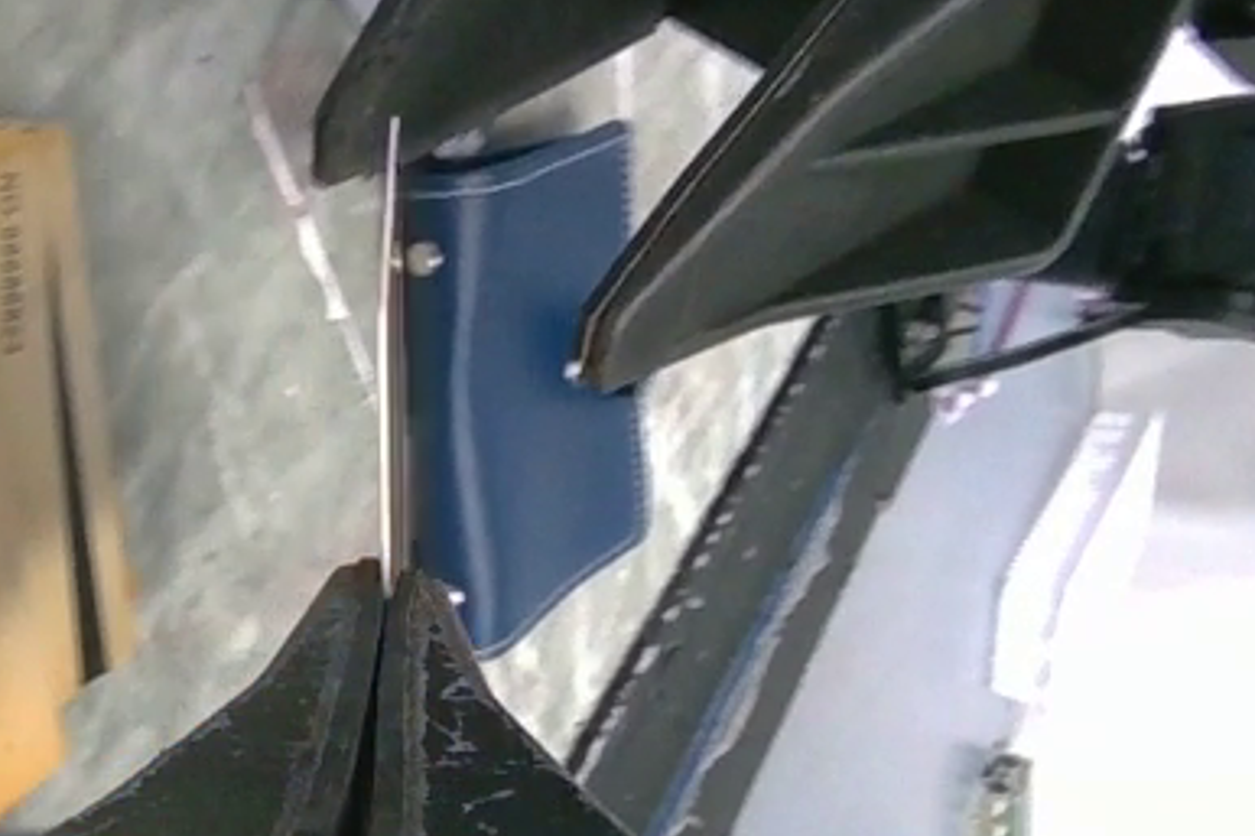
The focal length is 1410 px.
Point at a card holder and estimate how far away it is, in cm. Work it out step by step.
Location: (528, 444)
Edge pixels: (513, 152), (534, 623)
Size in the image = √((534 − 513)² + (623 − 152)²) = 471 px
Actual size ≈ 10.4 cm
Depth = focal length × actual size ÷ size in the image = 1410 × 10.4 ÷ 471 = 31.1 cm
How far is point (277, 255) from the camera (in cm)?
25.2
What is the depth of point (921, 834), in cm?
77.7
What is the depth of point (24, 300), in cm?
19.6
